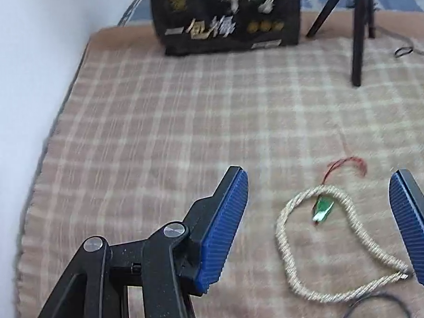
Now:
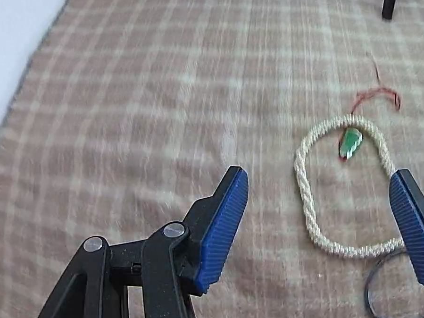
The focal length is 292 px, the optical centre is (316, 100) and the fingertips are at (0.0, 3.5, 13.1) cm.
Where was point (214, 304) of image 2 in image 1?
out of view
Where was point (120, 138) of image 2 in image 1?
[133, 217]
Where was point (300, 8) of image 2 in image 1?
[274, 88]
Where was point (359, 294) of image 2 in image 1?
out of view
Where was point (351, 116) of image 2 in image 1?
[322, 186]
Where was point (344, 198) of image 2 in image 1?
[319, 256]
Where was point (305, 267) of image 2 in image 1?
[290, 312]
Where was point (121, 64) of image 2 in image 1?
[126, 152]
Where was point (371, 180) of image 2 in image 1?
[342, 239]
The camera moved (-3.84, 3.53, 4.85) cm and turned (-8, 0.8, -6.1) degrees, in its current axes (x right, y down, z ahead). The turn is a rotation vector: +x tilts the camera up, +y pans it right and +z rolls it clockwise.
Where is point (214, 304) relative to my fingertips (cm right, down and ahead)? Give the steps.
Same point in image 1: out of view, so can't triangulate
Depth by eye ≈ 16.3 cm
Right of the camera ≈ -7.4 cm
Down from the camera ≈ 14.8 cm
Offset = (right, down, depth) − fingertips = (-7.4, 14.8, 16.3) − (0.0, 3.5, 13.1) = (-7.4, 11.3, 3.2) cm
Between the fingers? no
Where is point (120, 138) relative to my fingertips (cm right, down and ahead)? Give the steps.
Same point in image 1: (133, 217)
Lens distortion: too large to triangulate
Depth by eye ≈ 21.5 cm
Right of the camera ≈ -17.5 cm
Down from the camera ≈ 3.4 cm
Offset = (right, down, depth) − fingertips = (-17.5, 3.4, 21.5) − (0.0, 3.5, 13.1) = (-17.5, -0.1, 8.4) cm
Between the fingers? no
